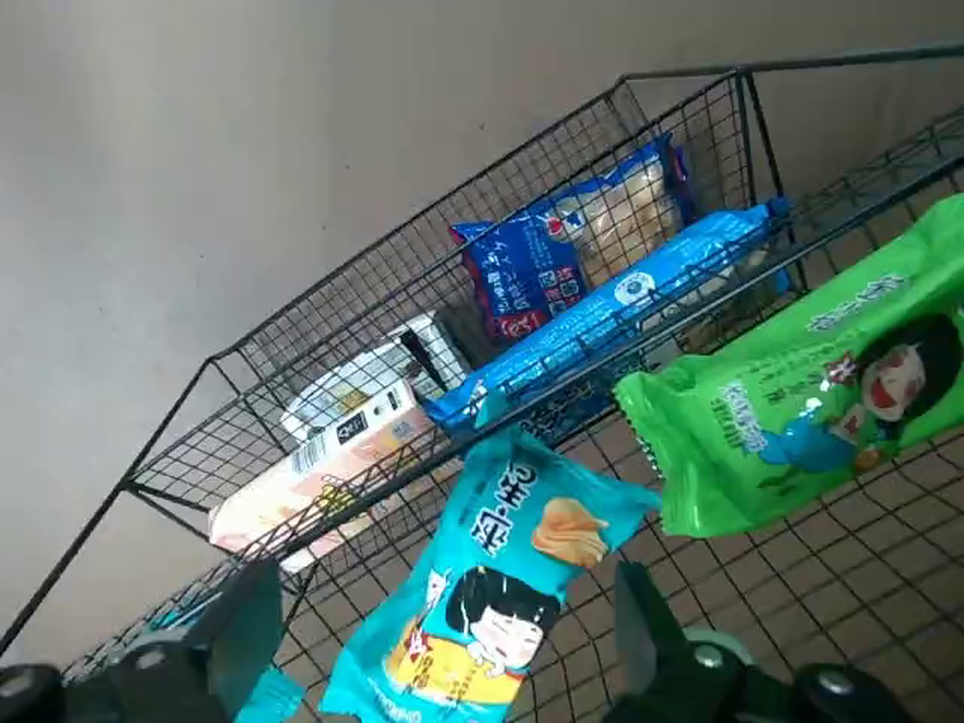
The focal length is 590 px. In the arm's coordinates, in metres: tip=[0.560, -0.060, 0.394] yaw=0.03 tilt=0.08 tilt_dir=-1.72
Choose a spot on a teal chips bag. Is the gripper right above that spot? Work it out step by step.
Teal chips bag: pixel (482, 580)
Spot straight below the gripper: (451, 568)
Gap right in the image ≈ 0.008 m
Gap up in the image ≈ -0.001 m
Image right, in the arm's axes = (cos(yaw), sin(yaw)) = (cos(0.03), sin(0.03)) = (1.000, 0.030)
Image up, in the arm's axes = (-sin(yaw), cos(yaw)) = (-0.030, 1.000)
Move = gap right × image right + gap up × image up = 0.008 × (1.000, 0.030) + (-0.001) × (-0.030, 1.000) = (0.008, -0.001) m
Goal = tip + move = (0.560, -0.060) + (0.008, -0.001) = (0.568, -0.061) m
Length of the move = √(0.008² + (-0.001)²) = 0.008 m
Lined up (within 0.02 m)? 0.008 < 0.02, so yes
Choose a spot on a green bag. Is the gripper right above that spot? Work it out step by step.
Green bag: pixel (812, 393)
Spot straight below the gripper: (451, 568)
Gap right in the image ≈ 0.088 m
Gap up in the image ≈ 0.048 m
Image right, in the arm's axes = (cos(yaw), sin(yaw)) = (cos(0.03), sin(0.03)) = (1.000, 0.030)
Image up, in the arm's axes = (-sin(yaw), cos(yaw)) = (-0.030, 1.000)
Move = gap right × image right + gap up × image up = 0.088 × (1.000, 0.030) + 0.048 × (-0.030, 1.000) = (0.087, 0.051) m
Goal = tip + move = (0.560, -0.060) + (0.087, 0.051) = (0.647, -0.009) m
Length of the move = √(0.087² + 0.051²) = 0.101 m
Lined up (within 0.02 m)? 0.101 ≥ 0.02, so no
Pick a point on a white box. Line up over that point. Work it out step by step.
White box: pixel (353, 416)
Spot straight below the gripper: (451, 568)
Gap right in the image ≈ -0.074 m
Gap up in the image ≈ -0.015 m (as if seen from straight overhead; perspective puts the point's pixel above the landing spot)
Image right, in the arm's axes = (cos(yaw), sin(yaw)) = (cos(0.03), sin(0.03)) = (1.000, 0.030)
Image up, in the arm's axes = (-sin(yaw), cos(yaw)) = (-0.030, 1.000)
Move = gap right × image right + gap up × image up = -0.074 × (1.000, 0.030) + (-0.015) × (-0.030, 1.000) = (-0.074, -0.017) m
Goal = tip + move = (0.560, -0.060) + (-0.074, -0.017) = (0.486, -0.077) m
Length of the move = √((-0.074)² + (-0.017)²) = 0.076 m
Lined up before the move (within 0.02 m)? 0.076 ≥ 0.02, so no
